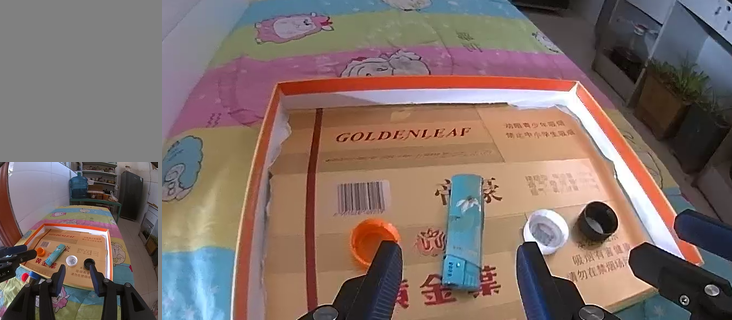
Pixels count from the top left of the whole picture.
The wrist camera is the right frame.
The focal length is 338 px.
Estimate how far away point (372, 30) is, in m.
0.422
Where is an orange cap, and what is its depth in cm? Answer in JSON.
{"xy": [369, 239], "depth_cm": 19.7}
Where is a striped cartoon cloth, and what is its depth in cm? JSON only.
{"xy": [380, 30], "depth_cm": 42.6}
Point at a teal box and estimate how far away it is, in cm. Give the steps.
Pixel: (464, 237)
Endpoints: (445, 231), (482, 234)
Size in pixels = √((482 - 445)² + (234 - 231)²) = 37 px
Real size ≈ 2.3 cm
Distance from the camera = focal length × real size / size in pixels = 338 × 2.3 / 37 = 21.0 cm
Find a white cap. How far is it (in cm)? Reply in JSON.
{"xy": [545, 229], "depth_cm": 22.5}
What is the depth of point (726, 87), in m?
1.104
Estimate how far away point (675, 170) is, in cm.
118.3
